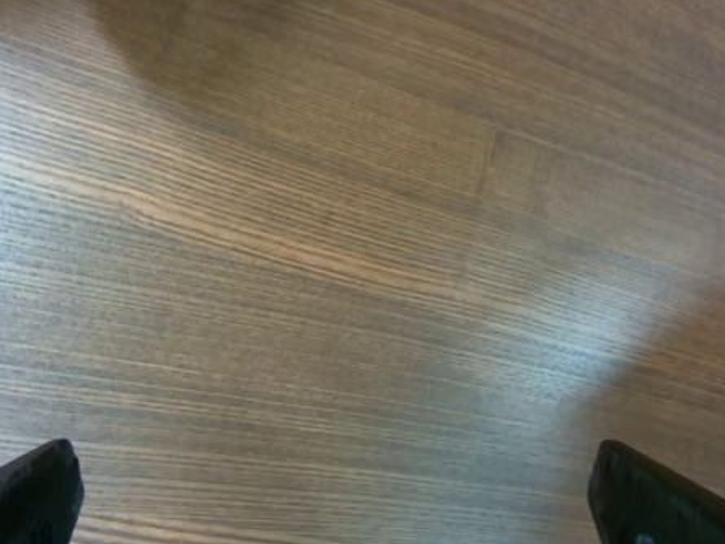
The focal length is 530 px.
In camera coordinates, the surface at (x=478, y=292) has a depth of 276 millimeters.
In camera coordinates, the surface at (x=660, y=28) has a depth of 323 millimeters.
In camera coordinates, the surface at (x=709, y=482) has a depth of 327 millimeters.
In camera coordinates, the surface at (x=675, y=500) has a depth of 74 millimeters.
